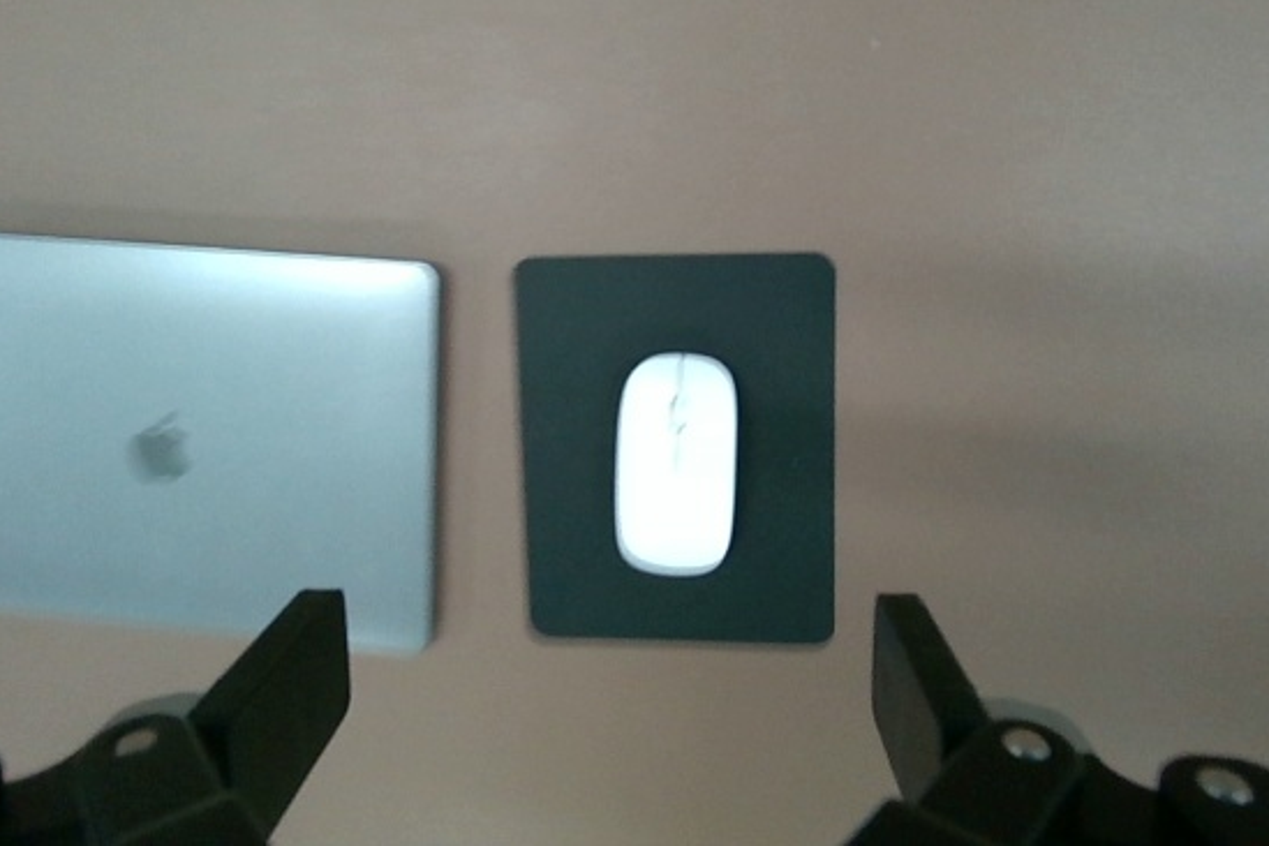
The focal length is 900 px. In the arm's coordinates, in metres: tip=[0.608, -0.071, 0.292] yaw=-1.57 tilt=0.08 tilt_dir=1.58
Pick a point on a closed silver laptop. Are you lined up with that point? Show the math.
Closed silver laptop: at (176, 433)
Going straight down, the gripper lands at: (691, 375)
Error right in the image ≈ -0.276 m
Error up in the image ≈ -0.032 m
Image right, in the arm's axes = (cos(yaw), sin(yaw)) = (cos(-1.57), sin(-1.57)) = (0.001, -1.000)
Image up, in the arm's axes = (-sin(yaw), cos(yaw)) = (1.000, 0.001)
Move = error right · image right + error up · image up = -0.276 · (0.001, -1.000) + (-0.032) · (1.000, 0.001) = (-0.032, 0.276) m
New position = tip + move = (0.608, -0.071) + (-0.032, 0.276) = (0.576, 0.205) m
Distance to move = √((-0.032)² + 0.276²) = 0.278 m
Lined up (within 0.02 m)? 0.278 ≥ 0.02, so no
